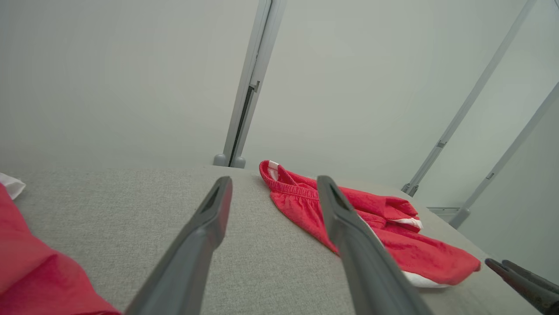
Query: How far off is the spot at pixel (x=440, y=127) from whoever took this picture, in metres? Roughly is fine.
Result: 1.01
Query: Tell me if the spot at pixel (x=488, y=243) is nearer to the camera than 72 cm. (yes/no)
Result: No.
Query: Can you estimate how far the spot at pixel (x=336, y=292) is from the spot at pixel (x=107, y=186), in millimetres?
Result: 303
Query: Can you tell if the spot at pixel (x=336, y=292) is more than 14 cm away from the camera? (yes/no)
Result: Yes.
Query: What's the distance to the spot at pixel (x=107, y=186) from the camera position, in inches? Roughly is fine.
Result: 10
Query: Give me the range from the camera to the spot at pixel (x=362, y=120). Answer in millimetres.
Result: 850
